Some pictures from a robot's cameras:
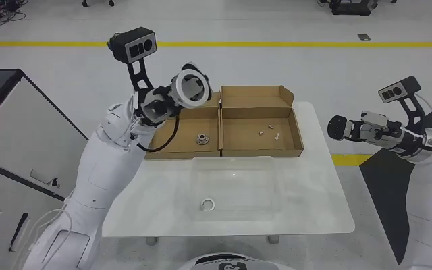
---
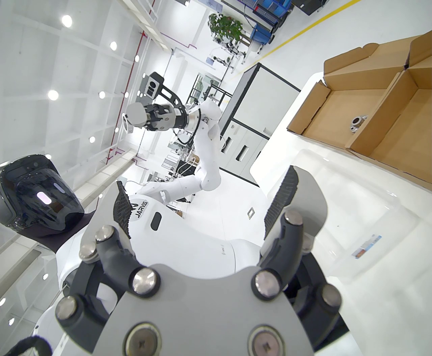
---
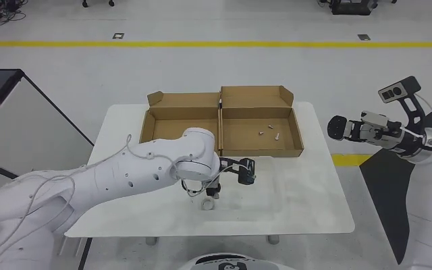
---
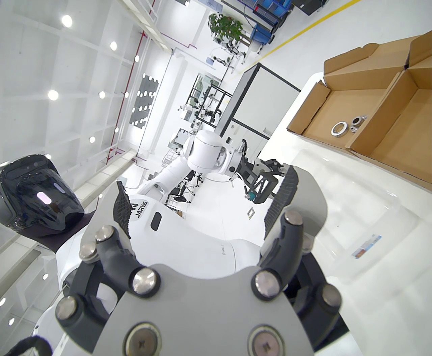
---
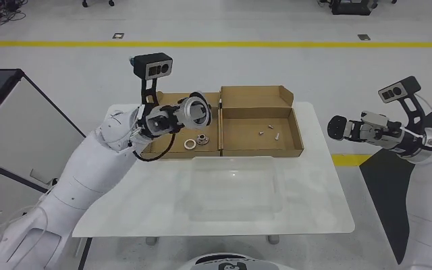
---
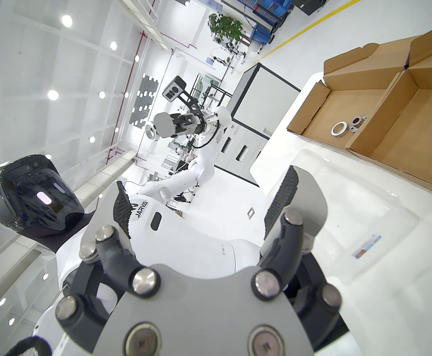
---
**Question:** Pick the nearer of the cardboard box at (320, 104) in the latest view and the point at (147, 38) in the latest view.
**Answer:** cardboard box at (320, 104) in the latest view

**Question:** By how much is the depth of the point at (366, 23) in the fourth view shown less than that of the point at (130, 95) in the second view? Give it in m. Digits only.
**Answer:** 4.088

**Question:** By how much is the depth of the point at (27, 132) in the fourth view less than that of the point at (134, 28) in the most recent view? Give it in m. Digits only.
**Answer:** 1.476

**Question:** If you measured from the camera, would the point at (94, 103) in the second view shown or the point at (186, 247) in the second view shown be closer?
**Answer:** point at (186, 247) in the second view shown

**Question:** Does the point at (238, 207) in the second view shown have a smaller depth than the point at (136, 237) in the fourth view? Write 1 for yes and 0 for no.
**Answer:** 0

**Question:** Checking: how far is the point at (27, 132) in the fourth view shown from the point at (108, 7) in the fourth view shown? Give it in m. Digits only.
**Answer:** 3.151

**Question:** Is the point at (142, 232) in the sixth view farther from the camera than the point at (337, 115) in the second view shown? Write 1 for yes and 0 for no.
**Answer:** 0

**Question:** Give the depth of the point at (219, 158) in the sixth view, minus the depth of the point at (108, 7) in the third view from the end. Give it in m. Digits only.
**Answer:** -2.106

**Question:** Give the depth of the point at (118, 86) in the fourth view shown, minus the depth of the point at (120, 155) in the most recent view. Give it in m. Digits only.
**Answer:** -1.190

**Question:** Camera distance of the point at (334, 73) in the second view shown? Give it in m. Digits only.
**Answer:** 0.530

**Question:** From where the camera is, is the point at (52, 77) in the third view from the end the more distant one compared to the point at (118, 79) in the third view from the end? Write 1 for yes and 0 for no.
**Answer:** 0

